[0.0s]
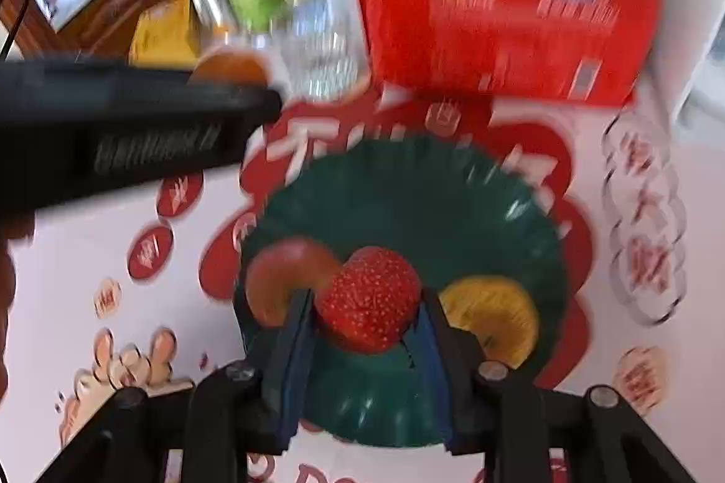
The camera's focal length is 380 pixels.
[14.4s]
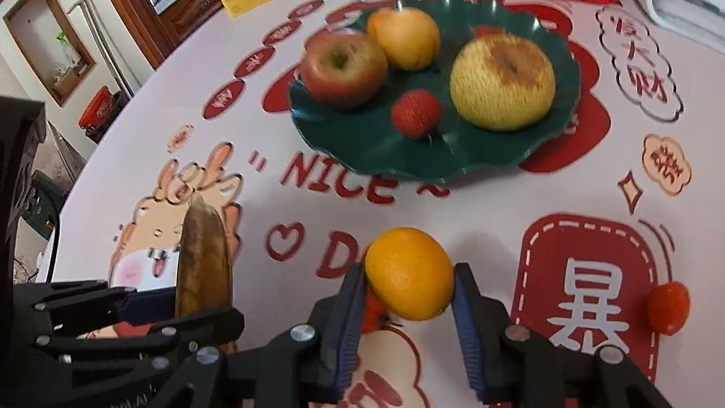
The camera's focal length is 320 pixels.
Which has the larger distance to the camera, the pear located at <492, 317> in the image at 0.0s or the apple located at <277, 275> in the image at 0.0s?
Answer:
apple
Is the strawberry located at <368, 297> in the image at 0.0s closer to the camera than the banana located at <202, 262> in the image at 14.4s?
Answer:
Yes
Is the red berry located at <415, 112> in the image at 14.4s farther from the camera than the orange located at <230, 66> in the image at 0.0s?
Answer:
Yes
